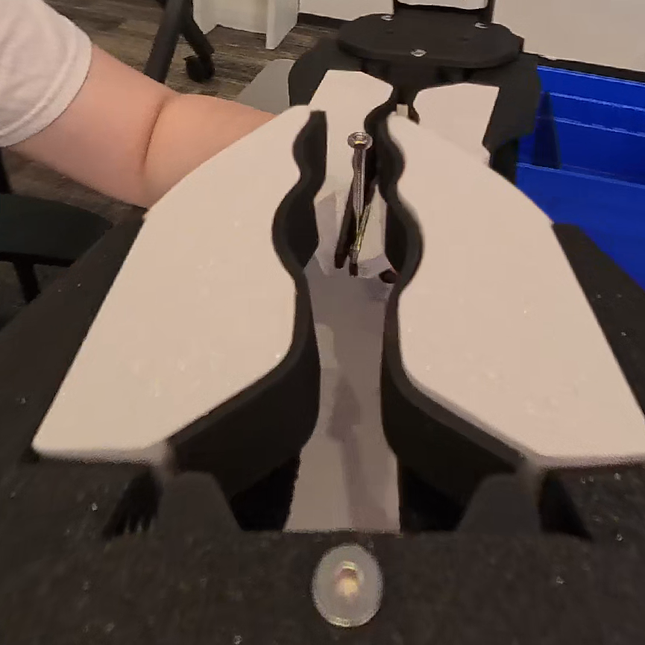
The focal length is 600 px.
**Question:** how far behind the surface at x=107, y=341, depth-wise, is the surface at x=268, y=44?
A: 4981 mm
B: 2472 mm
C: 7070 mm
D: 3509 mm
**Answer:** B

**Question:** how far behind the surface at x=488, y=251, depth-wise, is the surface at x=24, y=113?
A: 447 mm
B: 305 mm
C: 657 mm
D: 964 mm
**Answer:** B

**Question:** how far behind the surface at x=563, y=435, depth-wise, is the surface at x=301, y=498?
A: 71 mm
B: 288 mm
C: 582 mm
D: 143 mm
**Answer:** B

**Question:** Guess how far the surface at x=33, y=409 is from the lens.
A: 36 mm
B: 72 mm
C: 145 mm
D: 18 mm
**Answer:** B

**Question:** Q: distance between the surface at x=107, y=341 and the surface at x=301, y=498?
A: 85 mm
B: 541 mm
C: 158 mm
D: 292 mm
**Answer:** D

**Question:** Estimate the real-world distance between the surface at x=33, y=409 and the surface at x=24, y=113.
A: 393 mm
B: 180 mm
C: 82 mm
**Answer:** A

